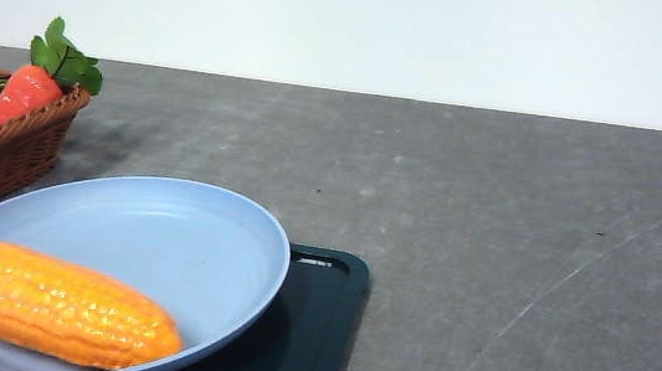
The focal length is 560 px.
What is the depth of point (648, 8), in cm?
59.3
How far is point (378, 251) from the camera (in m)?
0.392
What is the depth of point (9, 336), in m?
0.260
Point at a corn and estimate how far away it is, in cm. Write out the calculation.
Location: (52, 303)
Edge pixels: (39, 351), (69, 263)
Span in pixels = sqrt((69 - 39)**2 + (351 - 263)**2) = 93 px
True span ~ 4.5 cm
Distance from the camera = focal length * true span / span in pixels = 560 * 4.5 / 93 = 27.1 cm
